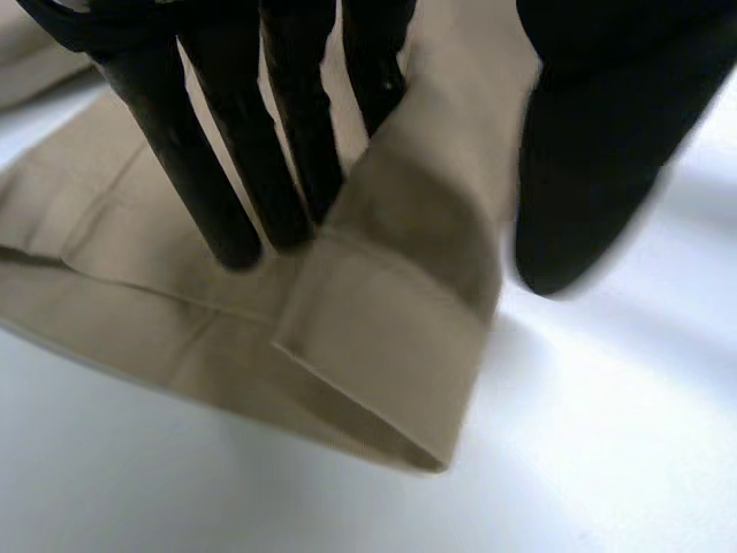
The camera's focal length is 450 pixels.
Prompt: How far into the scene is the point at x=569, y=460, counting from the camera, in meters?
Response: ~0.211 meters

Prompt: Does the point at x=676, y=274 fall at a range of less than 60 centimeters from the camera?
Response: Yes

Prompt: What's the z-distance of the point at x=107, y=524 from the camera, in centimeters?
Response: ~20.1 centimeters

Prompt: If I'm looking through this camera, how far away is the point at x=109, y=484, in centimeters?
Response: ~20.9 centimeters

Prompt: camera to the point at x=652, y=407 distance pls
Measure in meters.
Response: ~0.222 meters

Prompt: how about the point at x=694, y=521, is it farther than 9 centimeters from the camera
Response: Yes

